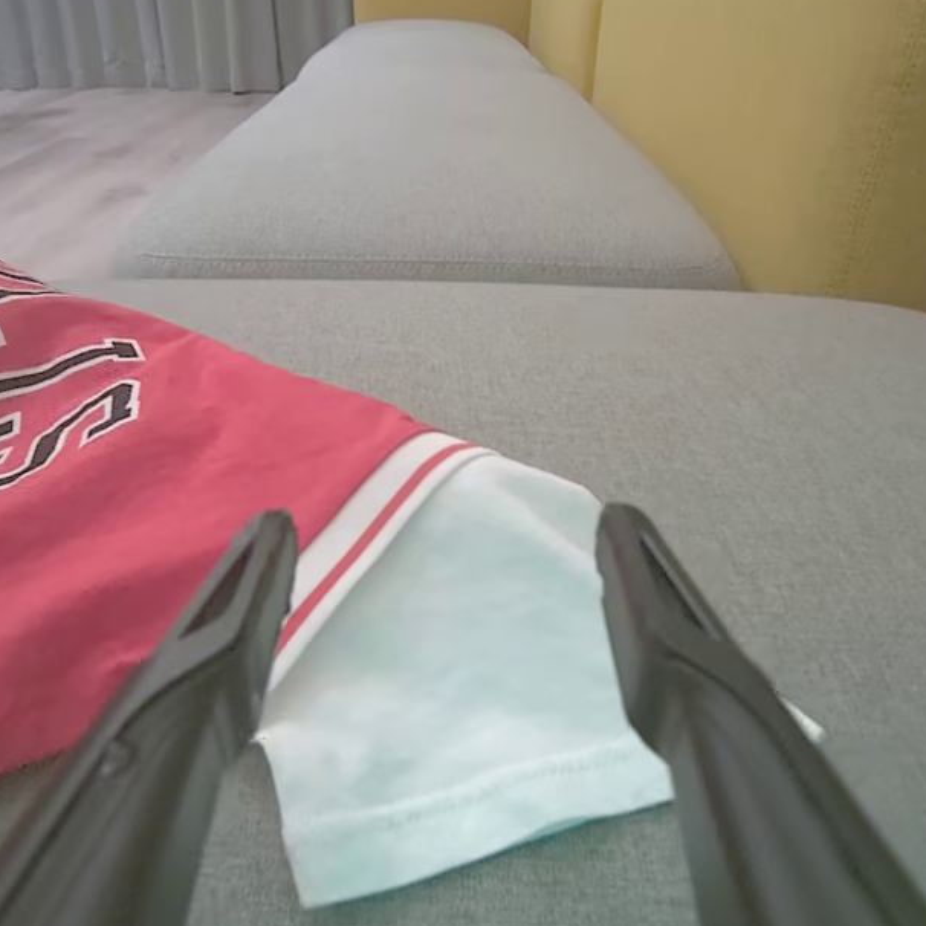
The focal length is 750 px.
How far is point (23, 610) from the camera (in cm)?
18.3
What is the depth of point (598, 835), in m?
0.172
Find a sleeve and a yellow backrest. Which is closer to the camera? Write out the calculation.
Sleeve: pixel (450, 686), depth ≈ 19.0 cm
Yellow backrest: pixel (922, 74), depth ≈ 50.2 cm
Comparison: 19.0 < 50.2
Closer: sleeve
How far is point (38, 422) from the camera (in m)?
0.233
